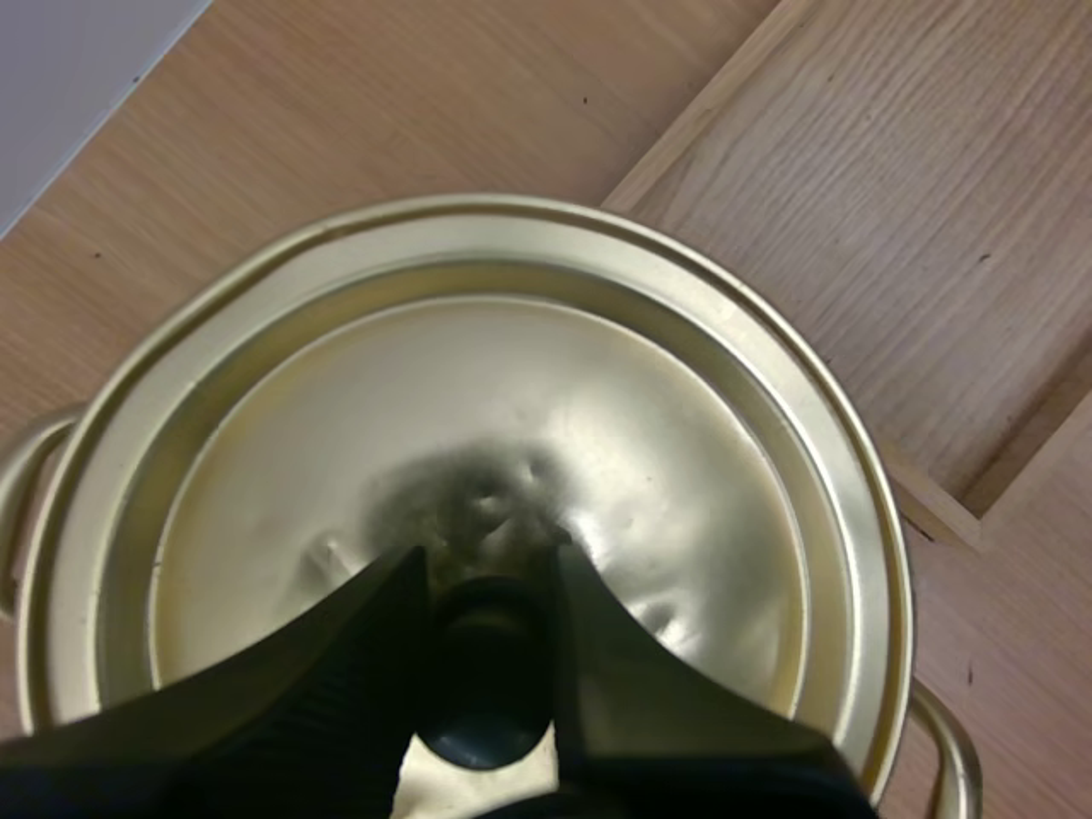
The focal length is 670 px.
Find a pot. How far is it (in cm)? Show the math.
Position in the image: (464, 376)
Endpoints: (19, 440), (897, 522)
Apparent size = sqrt((897 - 19)^2 + (522 - 440)^2) = 882 px
Real size: about 18.2 cm
Depth = focal length * real size / apparent size = 670 * 18.2 / 882 = 13.8 cm
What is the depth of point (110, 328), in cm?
22.0
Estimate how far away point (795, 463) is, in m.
0.144
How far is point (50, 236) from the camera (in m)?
0.220
